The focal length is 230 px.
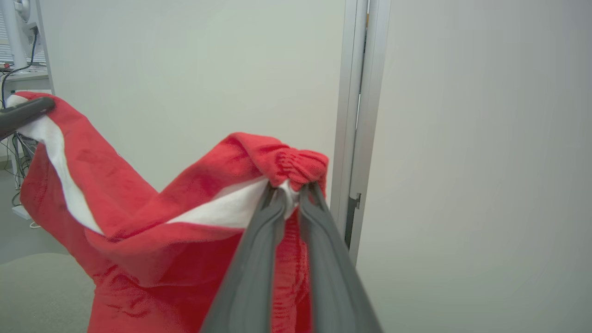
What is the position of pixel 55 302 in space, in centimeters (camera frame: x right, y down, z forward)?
(-38.8, 22.8, 34.2)

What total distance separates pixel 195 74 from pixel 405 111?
444 millimetres

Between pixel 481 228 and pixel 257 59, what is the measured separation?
0.52m

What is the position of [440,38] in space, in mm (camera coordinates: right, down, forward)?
(224, -192, 341)

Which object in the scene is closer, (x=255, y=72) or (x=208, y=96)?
(x=255, y=72)

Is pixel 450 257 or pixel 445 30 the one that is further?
pixel 450 257

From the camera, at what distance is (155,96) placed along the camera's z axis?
56.4 cm

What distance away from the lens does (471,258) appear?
403 millimetres

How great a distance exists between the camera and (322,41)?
0.40 meters

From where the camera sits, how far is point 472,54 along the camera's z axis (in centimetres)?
33.2

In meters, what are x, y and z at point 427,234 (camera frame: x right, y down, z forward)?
(0.248, 0.134, 0.420)

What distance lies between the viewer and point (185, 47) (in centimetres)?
50.2

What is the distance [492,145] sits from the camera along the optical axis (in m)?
0.35

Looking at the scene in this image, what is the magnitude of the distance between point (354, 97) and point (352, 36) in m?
0.10

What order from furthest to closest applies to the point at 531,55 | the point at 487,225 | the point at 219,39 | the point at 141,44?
1. the point at 141,44
2. the point at 219,39
3. the point at 487,225
4. the point at 531,55

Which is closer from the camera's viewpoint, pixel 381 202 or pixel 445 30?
pixel 445 30

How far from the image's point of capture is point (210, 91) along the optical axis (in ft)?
1.66

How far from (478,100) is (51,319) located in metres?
0.73

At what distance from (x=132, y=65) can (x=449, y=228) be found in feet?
2.62

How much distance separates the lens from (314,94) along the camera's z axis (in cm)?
43.0

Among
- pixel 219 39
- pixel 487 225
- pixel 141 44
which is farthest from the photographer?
pixel 141 44

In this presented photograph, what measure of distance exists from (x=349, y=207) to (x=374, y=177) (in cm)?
8.2

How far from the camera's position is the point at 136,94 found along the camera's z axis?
58.5 cm
